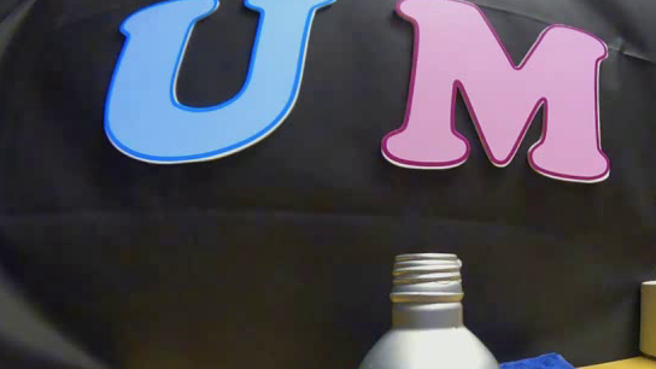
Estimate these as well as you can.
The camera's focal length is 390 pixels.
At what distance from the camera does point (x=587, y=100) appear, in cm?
50.0 cm.
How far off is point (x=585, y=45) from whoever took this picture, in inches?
20.0 in.
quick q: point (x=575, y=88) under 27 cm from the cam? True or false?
False.
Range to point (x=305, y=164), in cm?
50.2 cm.
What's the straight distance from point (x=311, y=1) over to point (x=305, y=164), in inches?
11.0 in.
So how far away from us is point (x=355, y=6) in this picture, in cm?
51.5 cm.
